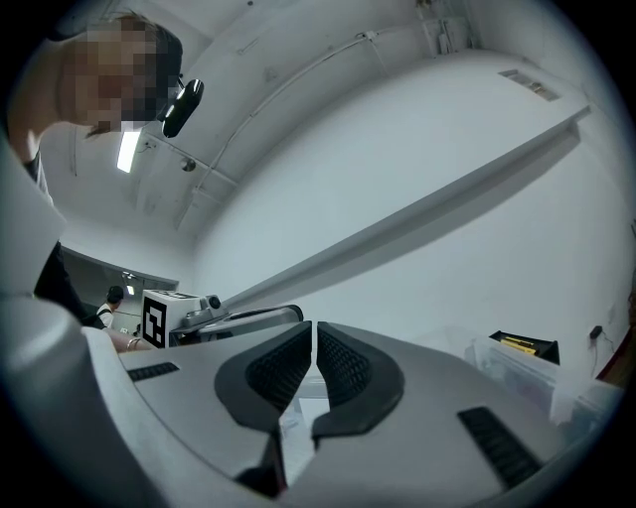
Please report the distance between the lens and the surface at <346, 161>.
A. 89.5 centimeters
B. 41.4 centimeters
A
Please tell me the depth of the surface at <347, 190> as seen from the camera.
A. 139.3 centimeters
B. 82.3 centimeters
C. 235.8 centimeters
B
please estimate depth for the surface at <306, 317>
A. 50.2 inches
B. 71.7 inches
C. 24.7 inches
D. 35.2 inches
D
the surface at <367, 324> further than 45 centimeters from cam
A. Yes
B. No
A
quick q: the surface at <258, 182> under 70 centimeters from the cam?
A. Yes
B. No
B
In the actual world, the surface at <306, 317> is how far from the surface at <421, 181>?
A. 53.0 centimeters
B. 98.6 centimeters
B
